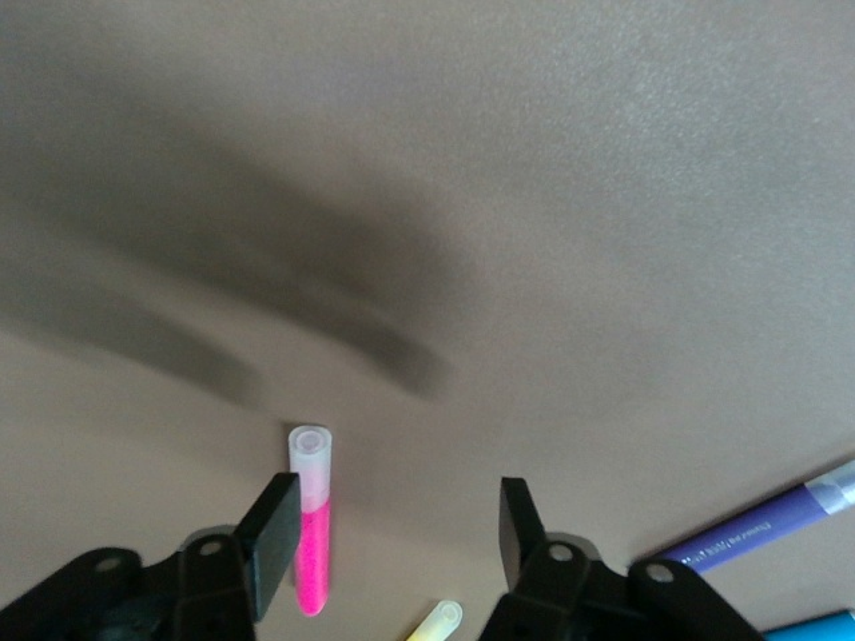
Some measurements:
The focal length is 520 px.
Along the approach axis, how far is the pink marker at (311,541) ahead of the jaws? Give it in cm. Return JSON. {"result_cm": 6}
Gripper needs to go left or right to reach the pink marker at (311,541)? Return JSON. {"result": "left"}
